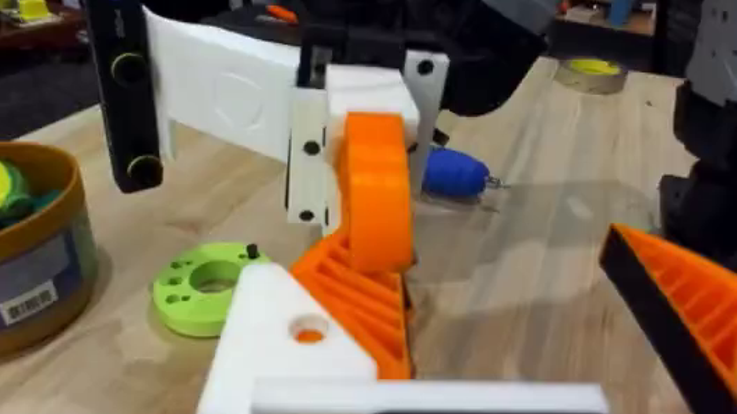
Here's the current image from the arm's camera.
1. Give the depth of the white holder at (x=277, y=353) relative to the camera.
The white holder at (x=277, y=353) lies at roughly 9.8 centimetres from the camera.
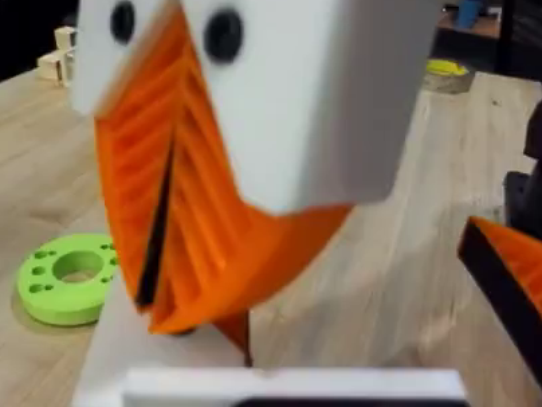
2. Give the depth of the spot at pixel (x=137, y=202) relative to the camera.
The spot at pixel (x=137, y=202) lies at roughly 14.6 centimetres from the camera.
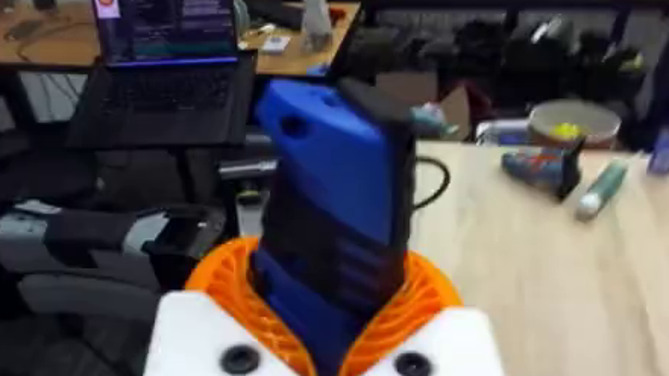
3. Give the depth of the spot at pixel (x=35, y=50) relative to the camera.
The spot at pixel (x=35, y=50) lies at roughly 175.5 centimetres from the camera.
